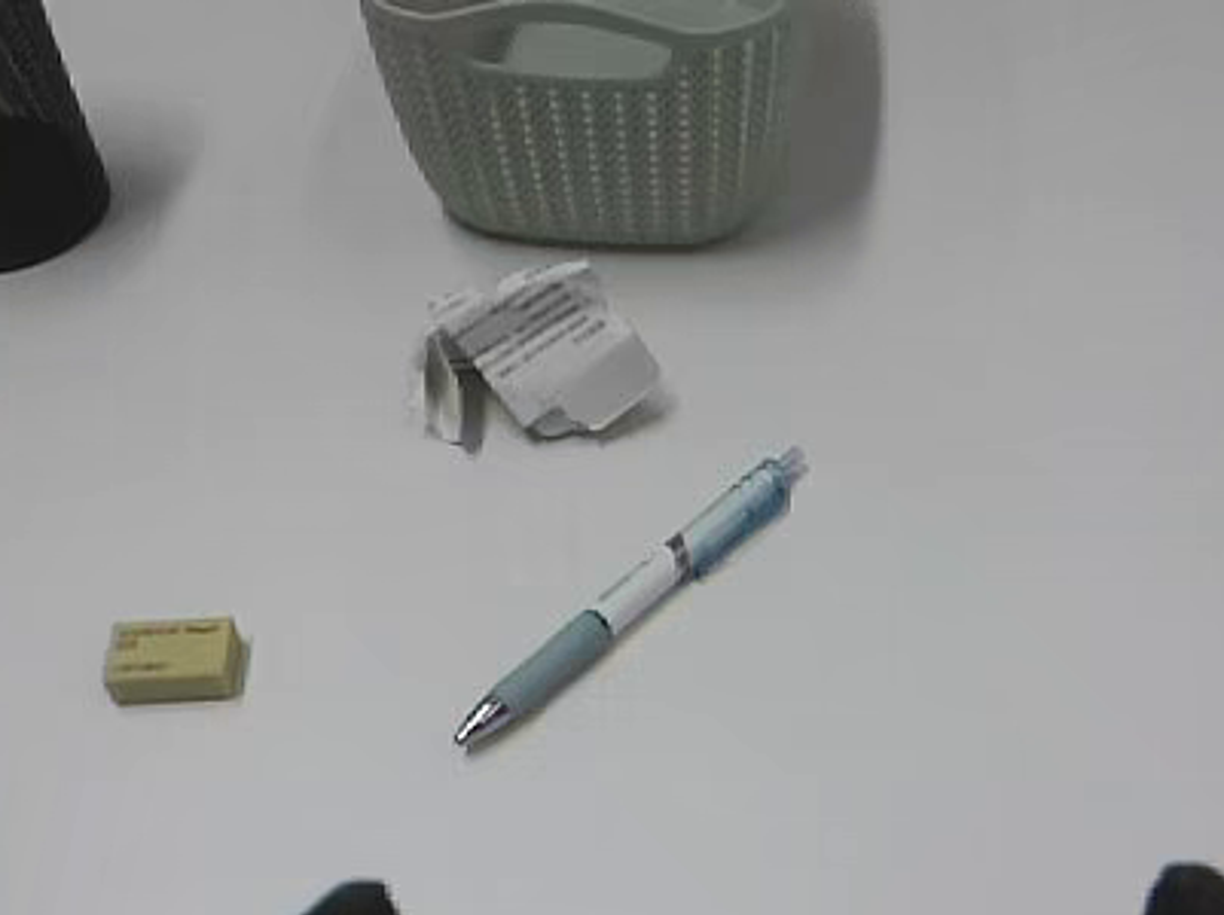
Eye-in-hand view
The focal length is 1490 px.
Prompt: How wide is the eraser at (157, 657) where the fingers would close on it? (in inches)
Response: Approximately 0.9 in

